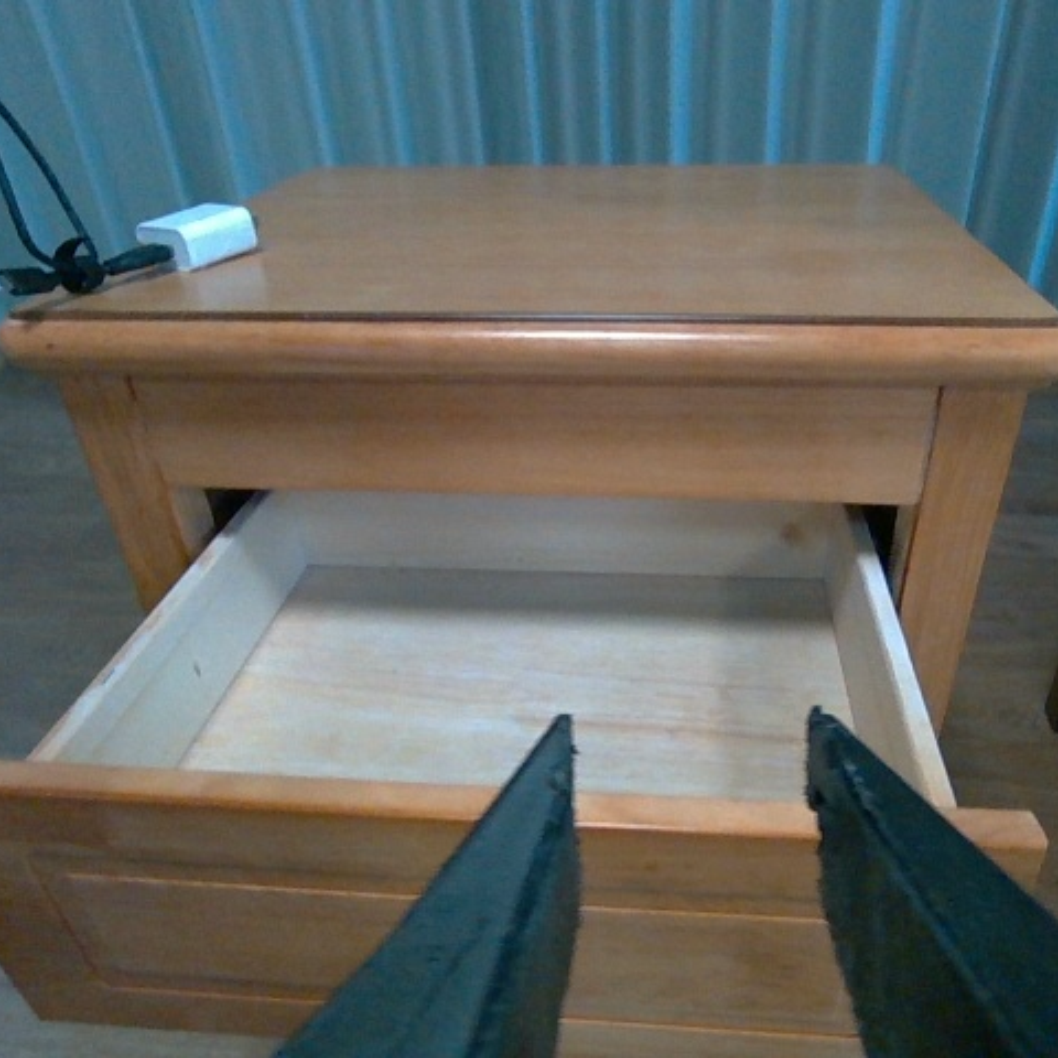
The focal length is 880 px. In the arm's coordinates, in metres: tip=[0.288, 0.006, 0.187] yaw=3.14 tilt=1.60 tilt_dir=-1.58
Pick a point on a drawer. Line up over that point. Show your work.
Drawer: pixel (283, 754)
Spot straight below the gripper: (673, 1019)
Gap right in the image ≈ -0.173 m
Gap up in the image ≈ 0.248 m
Image right, in the arm's axes = (cos(yaw), sin(yaw)) = (cos(3.14), sin(3.14)) = (-1.000, 0.002)
Image up, in the arm's axes = (-sin(yaw), cos(yaw)) = (-0.002, -1.000)
Move = gap right × image right + gap up × image up = -0.173 × (-1.000, 0.002) + 0.248 × (-0.002, -1.000) = (0.173, -0.248) m
Goal = tip + move = (0.288, 0.006) + (0.173, -0.248) = (0.461, -0.242) m
Length of the move = √(0.173² + (-0.248)²) = 0.302 m
Lined up to begin with (within 0.02 m)? 0.302 ≥ 0.02, so no
